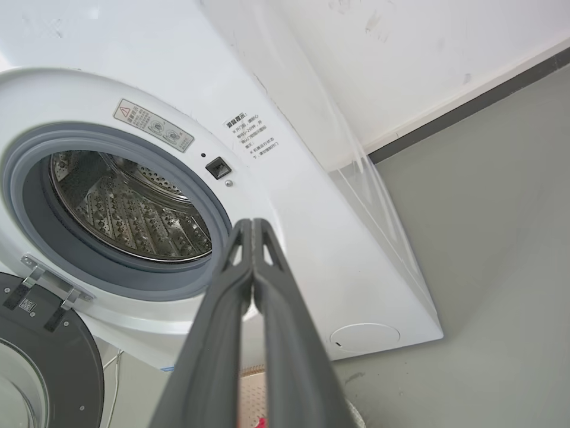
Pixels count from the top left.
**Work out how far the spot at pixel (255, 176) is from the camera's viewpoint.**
That's 30.8 cm.

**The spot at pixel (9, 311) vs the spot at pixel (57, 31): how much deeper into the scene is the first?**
19.7 cm, approximately.

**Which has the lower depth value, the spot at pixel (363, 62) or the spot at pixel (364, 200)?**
It's the spot at pixel (364, 200).

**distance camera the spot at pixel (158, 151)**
31.6 cm.

